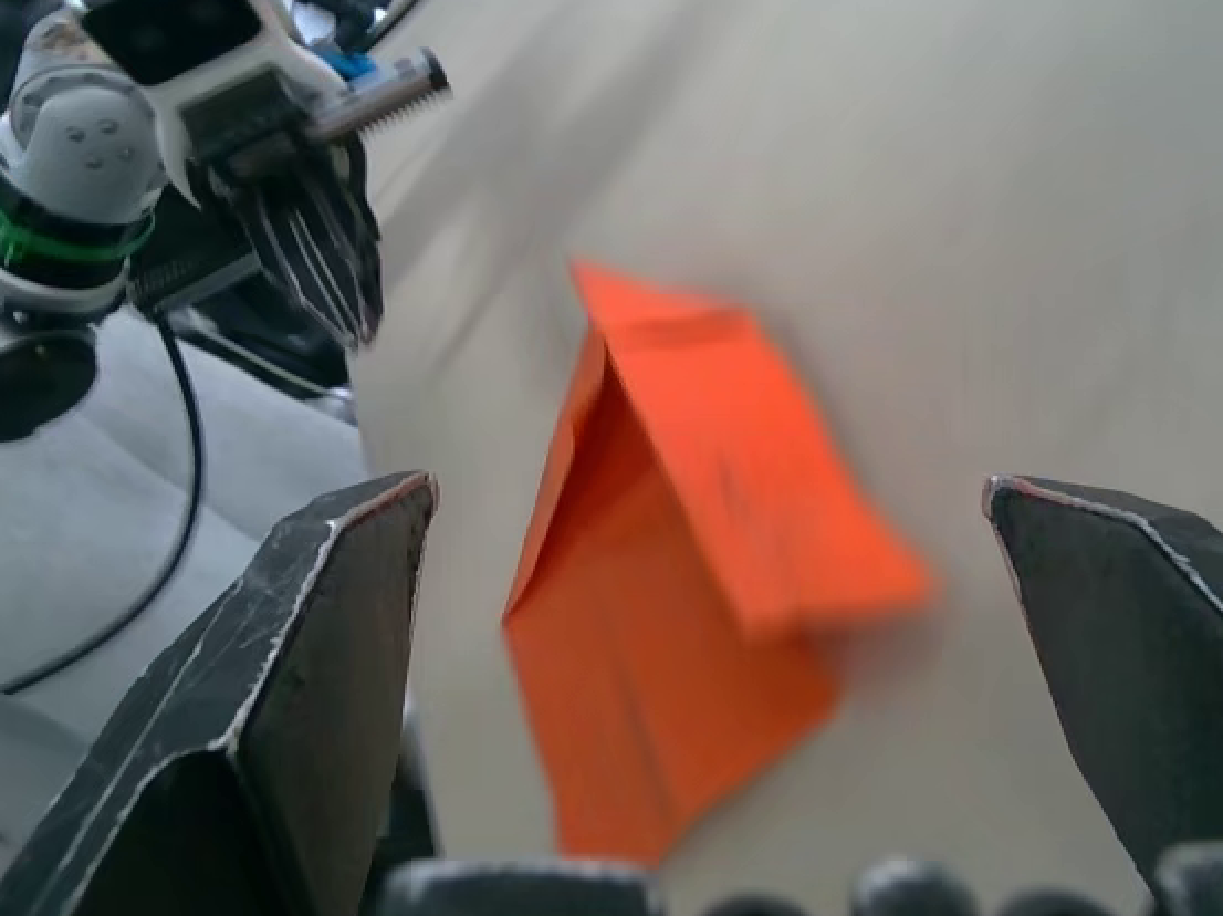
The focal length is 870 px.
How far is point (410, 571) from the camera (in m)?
0.094
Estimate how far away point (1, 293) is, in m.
0.330
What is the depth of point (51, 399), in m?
0.356
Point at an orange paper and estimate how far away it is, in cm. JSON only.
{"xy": [618, 631], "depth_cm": 20.1}
